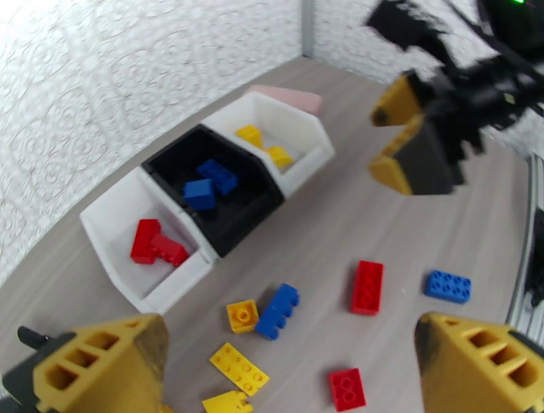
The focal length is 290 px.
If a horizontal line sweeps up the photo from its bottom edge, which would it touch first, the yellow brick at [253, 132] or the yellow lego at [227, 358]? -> the yellow lego
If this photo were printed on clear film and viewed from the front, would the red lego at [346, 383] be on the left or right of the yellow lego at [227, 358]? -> right
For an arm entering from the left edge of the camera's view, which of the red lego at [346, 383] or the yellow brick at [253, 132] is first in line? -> the yellow brick
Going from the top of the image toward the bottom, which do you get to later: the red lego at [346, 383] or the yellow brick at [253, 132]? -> the red lego
